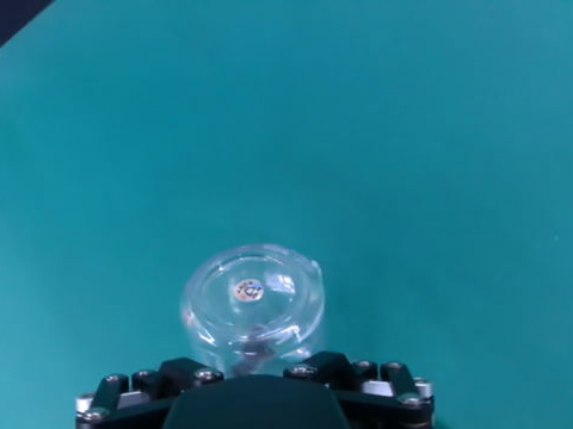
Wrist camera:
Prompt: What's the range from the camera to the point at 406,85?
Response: The depth is 424mm.

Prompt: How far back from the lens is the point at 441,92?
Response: Approximately 420mm.

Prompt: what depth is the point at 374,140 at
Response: 420mm or so.

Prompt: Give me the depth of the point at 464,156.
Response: Depth: 412mm.

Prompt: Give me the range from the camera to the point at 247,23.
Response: Depth: 443mm.

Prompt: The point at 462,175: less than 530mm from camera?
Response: yes

